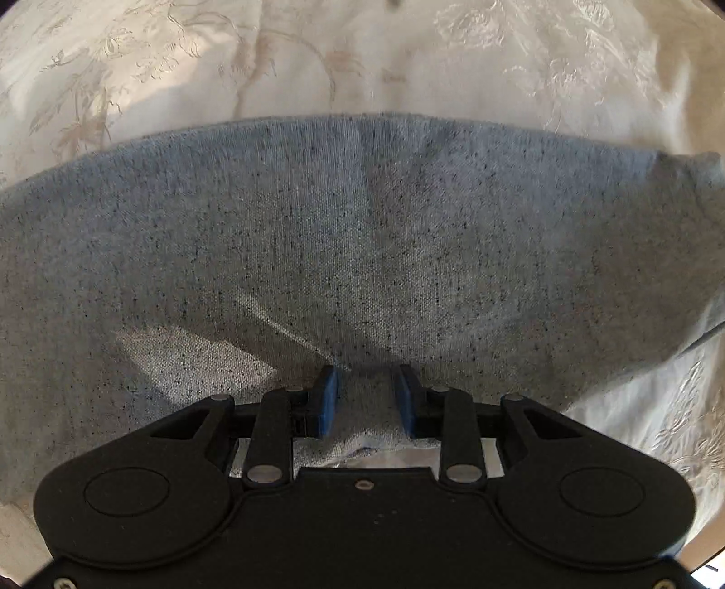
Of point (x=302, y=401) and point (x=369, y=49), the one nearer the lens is point (x=302, y=401).
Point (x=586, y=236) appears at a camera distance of 149 mm.
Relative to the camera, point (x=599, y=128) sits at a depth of 172 mm.
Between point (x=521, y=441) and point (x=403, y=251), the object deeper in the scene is point (x=403, y=251).
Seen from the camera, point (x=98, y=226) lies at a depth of 144 mm.
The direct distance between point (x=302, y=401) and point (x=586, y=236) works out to 157 mm.
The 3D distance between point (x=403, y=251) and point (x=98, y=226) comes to 169 mm.
